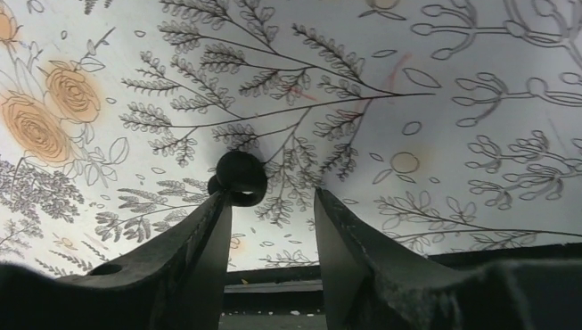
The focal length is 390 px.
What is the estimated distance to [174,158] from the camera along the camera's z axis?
16.4 cm

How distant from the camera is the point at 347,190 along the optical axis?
0.15 meters

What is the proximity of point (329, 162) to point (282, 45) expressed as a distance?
4.6cm

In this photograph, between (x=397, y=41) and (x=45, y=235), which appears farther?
(x=45, y=235)

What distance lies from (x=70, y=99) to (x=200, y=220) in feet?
0.32

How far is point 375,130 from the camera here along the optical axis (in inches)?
5.02

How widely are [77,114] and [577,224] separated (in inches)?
7.72

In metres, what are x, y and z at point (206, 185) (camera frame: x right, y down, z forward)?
(-0.037, 0.009, 0.169)

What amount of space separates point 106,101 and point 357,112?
0.10 meters

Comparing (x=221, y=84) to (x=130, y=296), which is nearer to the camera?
(x=130, y=296)

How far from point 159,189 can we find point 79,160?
0.04m

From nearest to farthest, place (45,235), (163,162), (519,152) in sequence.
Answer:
(519,152)
(163,162)
(45,235)

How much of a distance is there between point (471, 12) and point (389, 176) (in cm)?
5.9

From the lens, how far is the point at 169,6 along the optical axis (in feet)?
0.40

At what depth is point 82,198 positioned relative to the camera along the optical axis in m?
0.21

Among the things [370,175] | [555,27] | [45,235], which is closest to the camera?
[555,27]

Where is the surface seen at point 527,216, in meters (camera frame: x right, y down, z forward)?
(0.078, 0.017, 0.131)

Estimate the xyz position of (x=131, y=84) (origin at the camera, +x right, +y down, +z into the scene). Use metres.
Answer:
(-0.063, -0.032, 0.147)

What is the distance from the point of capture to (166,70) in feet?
0.45

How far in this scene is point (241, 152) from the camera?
151 millimetres

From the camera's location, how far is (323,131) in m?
0.13

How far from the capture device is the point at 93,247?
0.776 feet

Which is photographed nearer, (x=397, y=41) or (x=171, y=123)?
(x=397, y=41)
